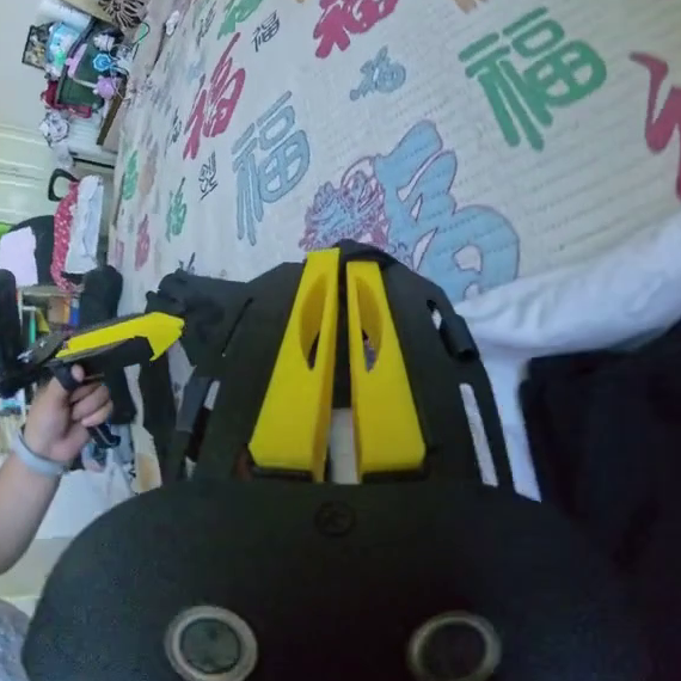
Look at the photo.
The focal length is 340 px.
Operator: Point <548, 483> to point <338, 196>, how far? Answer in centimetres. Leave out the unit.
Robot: 26
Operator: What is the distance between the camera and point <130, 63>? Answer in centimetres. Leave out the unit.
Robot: 93
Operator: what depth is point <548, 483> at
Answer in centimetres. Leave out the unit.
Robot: 15
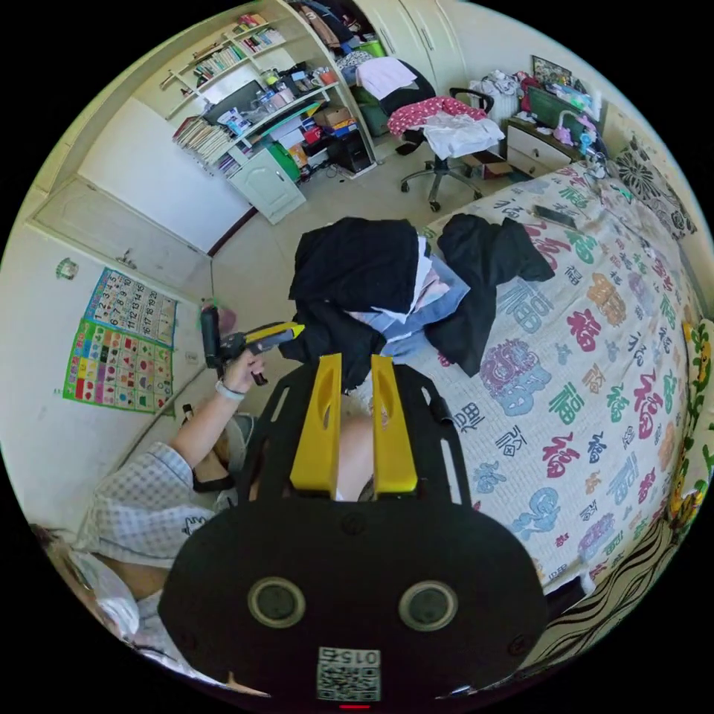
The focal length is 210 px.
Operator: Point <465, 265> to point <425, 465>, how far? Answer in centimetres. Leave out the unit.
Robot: 57
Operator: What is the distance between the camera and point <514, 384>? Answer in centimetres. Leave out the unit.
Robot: 44
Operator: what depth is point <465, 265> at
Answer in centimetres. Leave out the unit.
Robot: 47
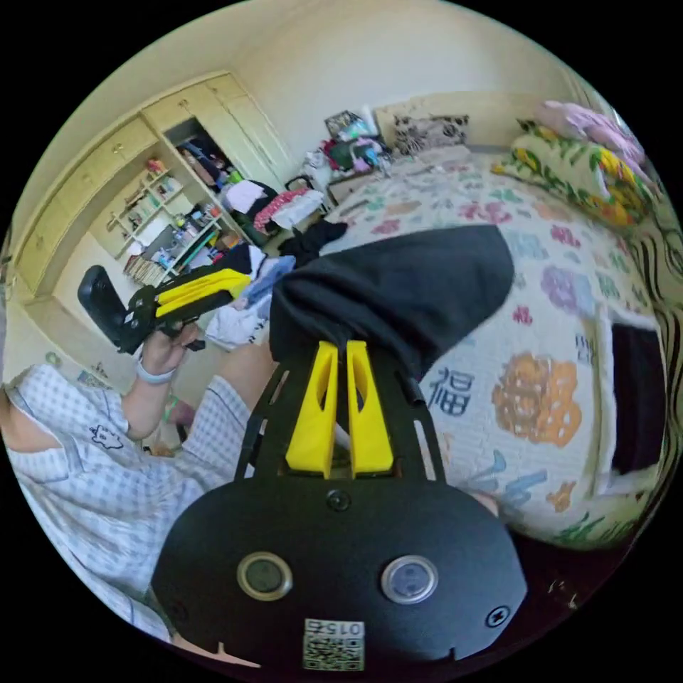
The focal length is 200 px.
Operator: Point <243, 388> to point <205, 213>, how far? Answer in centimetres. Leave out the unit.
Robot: 260
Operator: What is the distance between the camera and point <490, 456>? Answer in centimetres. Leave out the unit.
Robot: 23
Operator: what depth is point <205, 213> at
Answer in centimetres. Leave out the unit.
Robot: 176
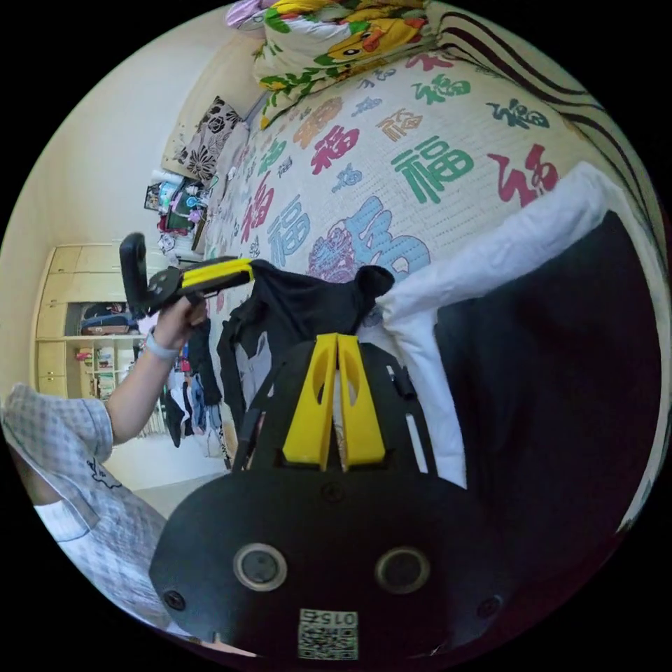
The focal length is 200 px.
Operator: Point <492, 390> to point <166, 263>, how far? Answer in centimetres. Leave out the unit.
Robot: 261
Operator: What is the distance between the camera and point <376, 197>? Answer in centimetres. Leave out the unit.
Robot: 22
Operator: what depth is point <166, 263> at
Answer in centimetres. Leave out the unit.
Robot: 157
